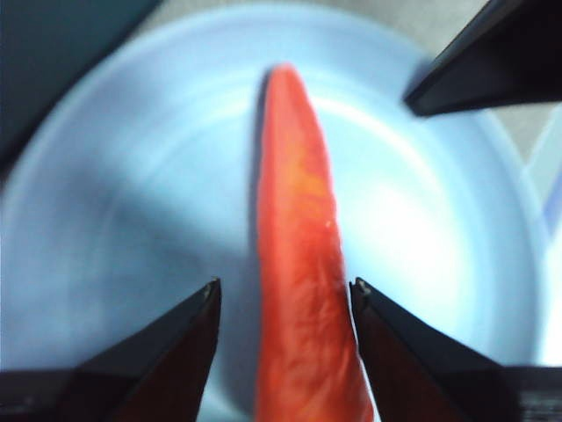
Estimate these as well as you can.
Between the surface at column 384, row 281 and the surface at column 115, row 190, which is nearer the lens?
surface at column 115, row 190
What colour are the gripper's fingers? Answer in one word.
Black
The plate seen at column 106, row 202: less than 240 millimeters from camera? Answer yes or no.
yes
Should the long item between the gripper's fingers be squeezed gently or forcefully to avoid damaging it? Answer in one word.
Gently
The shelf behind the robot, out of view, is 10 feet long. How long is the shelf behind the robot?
The shelf behind the robot is 10 feet long.
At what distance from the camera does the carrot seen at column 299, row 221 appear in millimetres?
155
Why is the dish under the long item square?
The dish isn't square; it is round.
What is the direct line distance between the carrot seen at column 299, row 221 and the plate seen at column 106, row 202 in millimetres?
72
